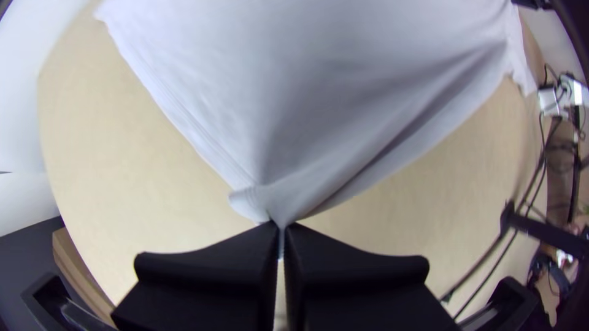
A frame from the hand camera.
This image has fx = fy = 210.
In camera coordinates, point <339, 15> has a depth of 0.17 m.
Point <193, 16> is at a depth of 0.18 m.
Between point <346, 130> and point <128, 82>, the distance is 0.24 m.
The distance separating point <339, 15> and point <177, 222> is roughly 0.27 m.
